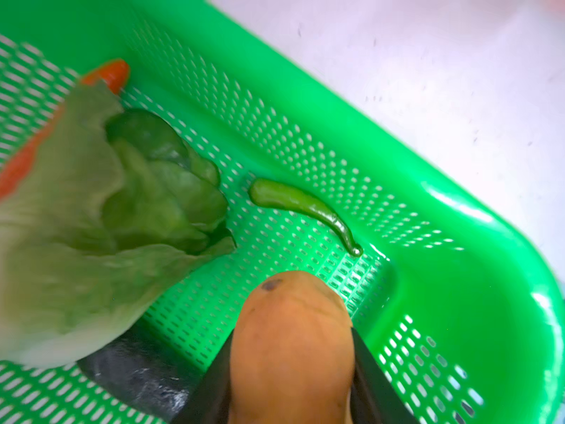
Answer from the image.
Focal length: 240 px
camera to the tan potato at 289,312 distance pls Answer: Roughly 7.4 centimeters.
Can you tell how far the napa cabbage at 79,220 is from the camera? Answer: Roughly 10.6 centimeters.
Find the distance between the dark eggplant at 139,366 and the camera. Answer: Roughly 18.2 centimeters.
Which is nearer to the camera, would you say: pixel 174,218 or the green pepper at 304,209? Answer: Pixel 174,218.
